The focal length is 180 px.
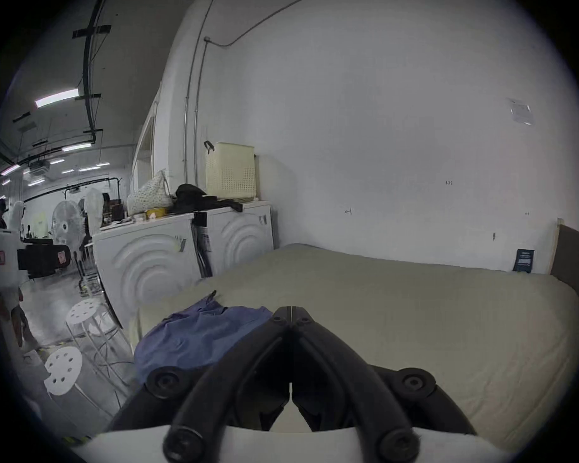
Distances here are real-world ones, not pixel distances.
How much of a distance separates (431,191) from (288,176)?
1033 millimetres

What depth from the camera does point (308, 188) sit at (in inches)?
51.02

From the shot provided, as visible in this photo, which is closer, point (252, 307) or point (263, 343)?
point (263, 343)

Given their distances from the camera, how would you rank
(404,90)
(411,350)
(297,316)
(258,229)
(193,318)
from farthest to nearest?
1. (258,229)
2. (404,90)
3. (193,318)
4. (411,350)
5. (297,316)

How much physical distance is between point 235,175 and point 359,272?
1.118m

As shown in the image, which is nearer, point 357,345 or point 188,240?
point 357,345

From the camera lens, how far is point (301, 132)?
1228mm

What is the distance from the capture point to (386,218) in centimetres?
98.4

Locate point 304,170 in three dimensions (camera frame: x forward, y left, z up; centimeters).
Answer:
(128.1, -11.2, 45.5)

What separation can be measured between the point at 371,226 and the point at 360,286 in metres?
0.506

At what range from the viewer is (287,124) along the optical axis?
1284mm

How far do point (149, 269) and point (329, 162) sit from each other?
1.253 metres

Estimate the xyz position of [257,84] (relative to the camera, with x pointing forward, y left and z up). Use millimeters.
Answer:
(1380, 329, 1463)

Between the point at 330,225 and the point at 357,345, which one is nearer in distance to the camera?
the point at 357,345

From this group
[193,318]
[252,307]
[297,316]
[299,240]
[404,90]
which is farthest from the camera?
[299,240]

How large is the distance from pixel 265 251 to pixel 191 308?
0.827 metres

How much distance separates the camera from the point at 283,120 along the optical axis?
129.9 centimetres

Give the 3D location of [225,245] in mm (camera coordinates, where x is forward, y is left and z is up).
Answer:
(1074, 403, -89)

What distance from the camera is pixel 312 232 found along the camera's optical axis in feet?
4.414

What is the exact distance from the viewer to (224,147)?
120.3cm

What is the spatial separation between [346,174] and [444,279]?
2.772 ft

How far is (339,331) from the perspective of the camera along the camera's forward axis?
0.452 meters

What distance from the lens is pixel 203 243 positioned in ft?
3.325
